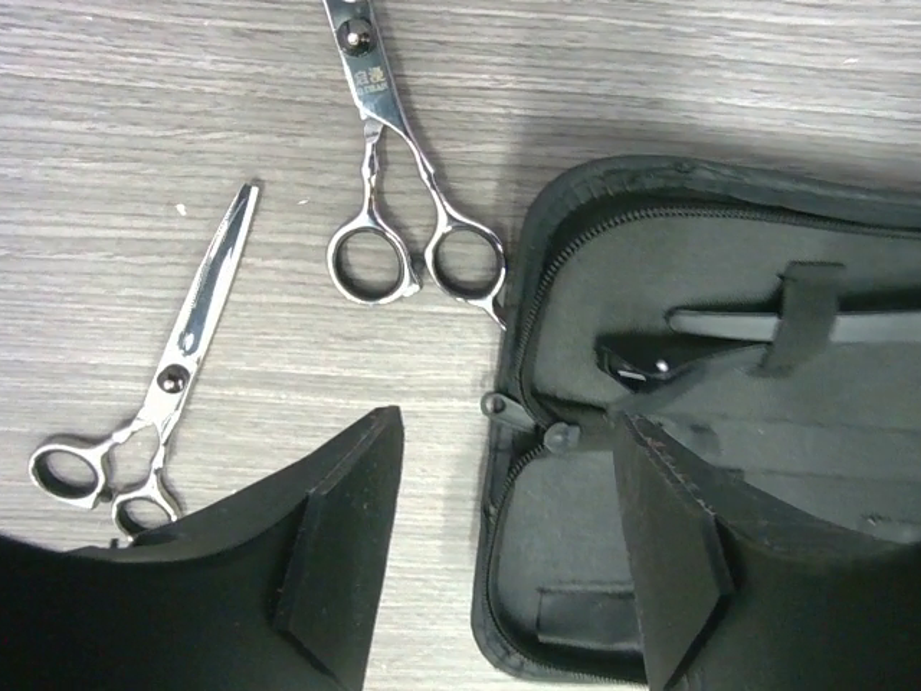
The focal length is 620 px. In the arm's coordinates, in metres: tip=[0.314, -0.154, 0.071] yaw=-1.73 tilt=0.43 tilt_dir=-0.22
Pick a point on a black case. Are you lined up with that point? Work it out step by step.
Black case: pixel (887, 435)
Spot straight below the gripper: (500, 336)
Error right in the image ~ 0.138 m
Error up in the image ~ -0.042 m
Image right, in the arm's axes = (cos(yaw), sin(yaw)) = (cos(-1.73), sin(-1.73)) = (-0.159, -0.987)
Image up, in the arm's axes = (-sin(yaw), cos(yaw)) = (0.987, -0.159)
Move = error right * image right + error up * image up = 0.138 * (-0.159, -0.987) + (-0.042) * (0.987, -0.159) = (-0.063, -0.130) m
New position = tip + move = (0.314, -0.154) + (-0.063, -0.130) = (0.251, -0.284) m
Length of the move = sqrt((-0.063)**2 + (-0.130)**2) = 0.144 m
Lined up (within 0.02 m)? 0.144 >= 0.02, so no
